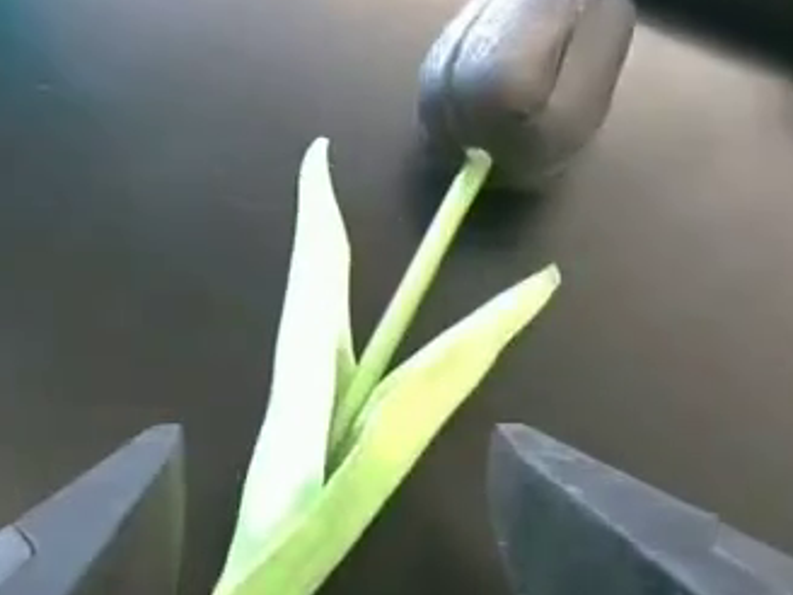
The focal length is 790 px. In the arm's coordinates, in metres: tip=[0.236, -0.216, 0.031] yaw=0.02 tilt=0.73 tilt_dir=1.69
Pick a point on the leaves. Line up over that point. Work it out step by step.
Leaves: at (322, 426)
Spot straight below the gripper: (356, 494)
Offset right in the picture ~ -0.006 m
Offset up in the picture ~ 0.011 m
Picture right, in the arm's axes = (cos(yaw), sin(yaw)) = (cos(0.02), sin(0.02)) = (1.000, 0.020)
Picture up, in the arm's axes = (-sin(yaw), cos(yaw)) = (-0.020, 1.000)
Move = offset right * picture right + offset up * picture up = -0.006 * (1.000, 0.020) + 0.011 * (-0.020, 1.000) = (-0.006, 0.011) m
New position = tip + move = (0.236, -0.216) + (-0.006, 0.011) = (0.230, -0.205) m
Length of the move = sqrt((-0.006)**2 + 0.011**2) = 0.013 m
Already lined up (within 0.02 m)? 0.013 < 0.02, so yes
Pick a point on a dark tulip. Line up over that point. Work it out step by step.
Dark tulip: at (528, 37)
Spot straight below the gripper: (356, 494)
Offset right in the picture ~ 0.033 m
Offset up in the picture ~ 0.076 m
Picture right, in the arm's axes = (cos(yaw), sin(yaw)) = (cos(0.02), sin(0.02)) = (1.000, 0.020)
Picture up, in the arm's axes = (-sin(yaw), cos(yaw)) = (-0.020, 1.000)
Move = offset right * picture right + offset up * picture up = 0.033 * (1.000, 0.020) + 0.076 * (-0.020, 1.000) = (0.031, 0.077) m
New position = tip + move = (0.236, -0.216) + (0.031, 0.077) = (0.267, -0.139) m
Length of the move = sqrt(0.031**2 + 0.077**2) = 0.083 m
Already lined up (within 0.02 m)? 0.083 >= 0.02, so no
